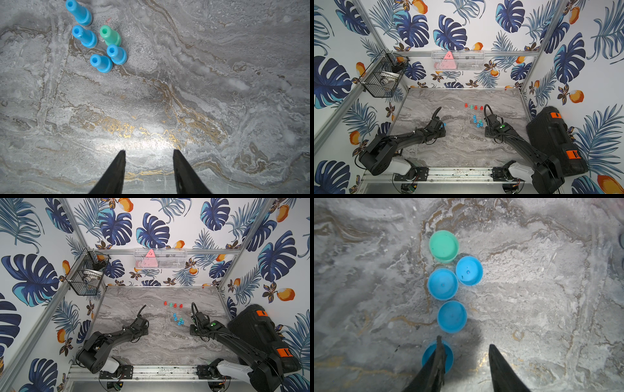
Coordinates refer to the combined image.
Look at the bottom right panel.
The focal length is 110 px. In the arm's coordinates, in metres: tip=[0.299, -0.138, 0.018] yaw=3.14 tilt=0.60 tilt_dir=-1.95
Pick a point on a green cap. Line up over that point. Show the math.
Green cap: pixel (444, 245)
Spot straight below the gripper: (464, 346)
Offset right in the image ≈ -0.020 m
Offset up in the image ≈ 0.087 m
Image right, in the arm's axes = (cos(yaw), sin(yaw)) = (cos(3.14), sin(3.14)) = (-1.000, 0.002)
Image up, in the arm's axes = (-sin(yaw), cos(yaw)) = (-0.002, -1.000)
Move = offset right × image right + offset up × image up = -0.020 × (-1.000, 0.002) + 0.087 × (-0.002, -1.000) = (0.020, -0.087) m
Goal = tip + move = (0.299, -0.138) + (0.020, -0.087) = (0.319, -0.225) m
Length of the move = √(0.020² + (-0.087)²) = 0.089 m
Already lined up (within 0.02 m)? 0.089 ≥ 0.02, so no
